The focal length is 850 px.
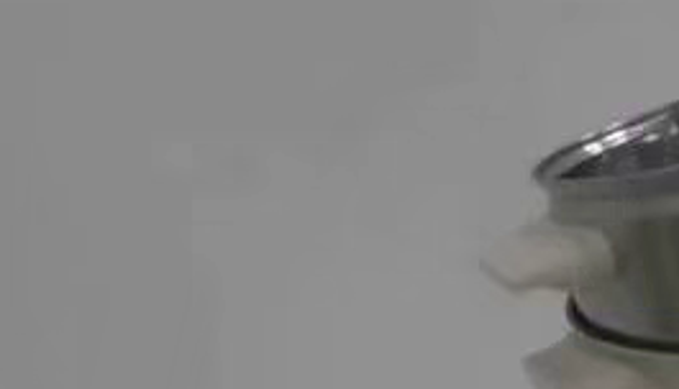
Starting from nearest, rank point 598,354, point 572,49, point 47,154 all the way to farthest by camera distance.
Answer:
1. point 598,354
2. point 47,154
3. point 572,49

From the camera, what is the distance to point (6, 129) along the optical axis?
2.017ft

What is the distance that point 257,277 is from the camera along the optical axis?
65.4 centimetres

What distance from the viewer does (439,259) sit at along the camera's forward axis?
67.8 centimetres

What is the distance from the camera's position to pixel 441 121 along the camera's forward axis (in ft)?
2.194

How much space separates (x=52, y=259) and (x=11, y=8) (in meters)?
0.175

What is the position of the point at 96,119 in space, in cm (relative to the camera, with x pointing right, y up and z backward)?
(-17.2, 5.2, -62.4)

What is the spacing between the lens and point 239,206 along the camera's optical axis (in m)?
0.647

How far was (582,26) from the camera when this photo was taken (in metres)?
0.683

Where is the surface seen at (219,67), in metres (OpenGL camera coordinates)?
(-0.086, 0.091, -0.637)

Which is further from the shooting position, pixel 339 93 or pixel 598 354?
pixel 339 93

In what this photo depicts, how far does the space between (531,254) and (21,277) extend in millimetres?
414

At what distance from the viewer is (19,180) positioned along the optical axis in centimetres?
61.8

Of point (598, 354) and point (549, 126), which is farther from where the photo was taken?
point (549, 126)

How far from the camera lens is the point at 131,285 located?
63.8cm

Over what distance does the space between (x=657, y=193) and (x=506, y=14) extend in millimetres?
390

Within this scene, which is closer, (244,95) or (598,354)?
(598,354)

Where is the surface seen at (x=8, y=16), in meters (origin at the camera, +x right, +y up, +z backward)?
(-0.224, 0.120, -0.610)

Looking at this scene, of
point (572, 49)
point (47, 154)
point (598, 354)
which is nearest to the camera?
point (598, 354)

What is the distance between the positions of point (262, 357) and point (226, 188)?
0.135 metres

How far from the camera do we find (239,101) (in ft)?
2.104

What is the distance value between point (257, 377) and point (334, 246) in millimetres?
120

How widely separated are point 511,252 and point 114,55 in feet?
1.211
